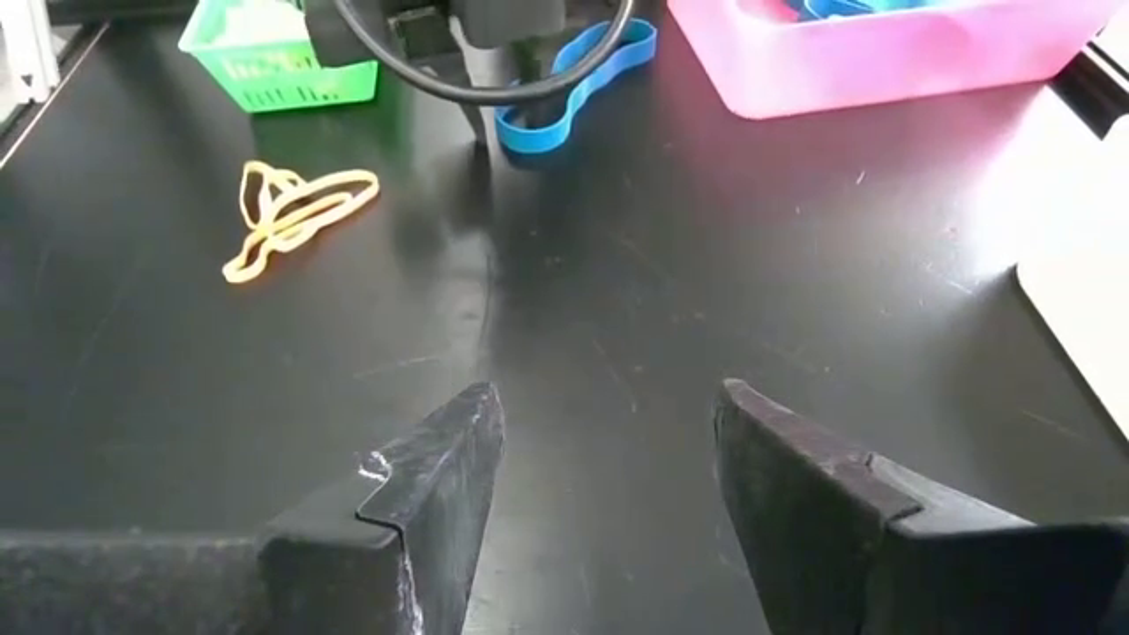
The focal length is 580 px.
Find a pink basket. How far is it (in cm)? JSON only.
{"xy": [789, 67], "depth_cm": 33.7}
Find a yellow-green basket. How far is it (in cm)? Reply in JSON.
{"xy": [269, 73], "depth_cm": 36.5}
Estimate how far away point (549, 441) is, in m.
0.249
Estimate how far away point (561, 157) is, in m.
0.357
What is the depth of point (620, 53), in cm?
39.6
